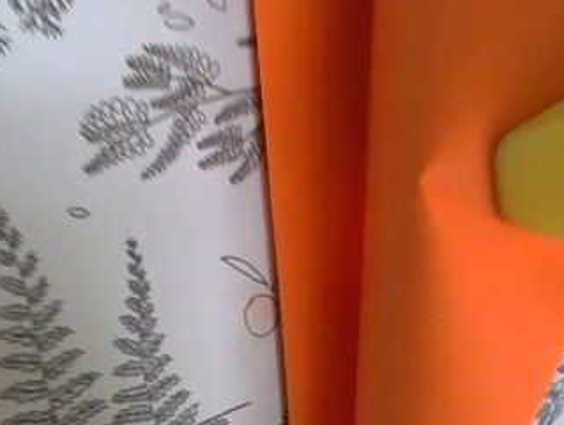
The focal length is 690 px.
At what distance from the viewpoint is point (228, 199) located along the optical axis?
125 mm

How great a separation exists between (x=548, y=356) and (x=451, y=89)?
48mm

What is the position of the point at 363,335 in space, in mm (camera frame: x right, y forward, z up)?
(15, 127, -23)

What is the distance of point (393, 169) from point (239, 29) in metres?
0.04

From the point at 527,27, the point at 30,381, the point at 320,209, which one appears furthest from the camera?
the point at 320,209

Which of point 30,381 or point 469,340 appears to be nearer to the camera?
point 30,381

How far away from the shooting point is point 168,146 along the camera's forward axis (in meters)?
0.12

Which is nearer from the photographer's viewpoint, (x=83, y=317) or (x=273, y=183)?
(x=83, y=317)

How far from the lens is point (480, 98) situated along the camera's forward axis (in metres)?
0.12

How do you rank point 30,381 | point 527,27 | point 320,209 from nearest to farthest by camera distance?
point 30,381 → point 527,27 → point 320,209

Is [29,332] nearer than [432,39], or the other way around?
[29,332]

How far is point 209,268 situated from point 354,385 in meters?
0.04

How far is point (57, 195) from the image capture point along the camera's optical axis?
0.10 m

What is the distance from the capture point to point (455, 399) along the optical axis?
11.8 cm

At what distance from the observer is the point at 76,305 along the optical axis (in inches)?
3.99

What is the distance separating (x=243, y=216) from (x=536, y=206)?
0.162 feet

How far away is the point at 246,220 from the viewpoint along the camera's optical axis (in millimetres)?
128

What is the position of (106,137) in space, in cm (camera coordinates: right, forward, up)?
(-2.8, 10.9, 1.2)

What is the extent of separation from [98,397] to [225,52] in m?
0.07

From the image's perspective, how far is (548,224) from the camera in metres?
0.11

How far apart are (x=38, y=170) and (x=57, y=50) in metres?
0.02

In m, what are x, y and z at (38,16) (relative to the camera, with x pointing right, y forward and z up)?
(-0.037, 0.103, 0.029)

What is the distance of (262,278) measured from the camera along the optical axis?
0.421ft
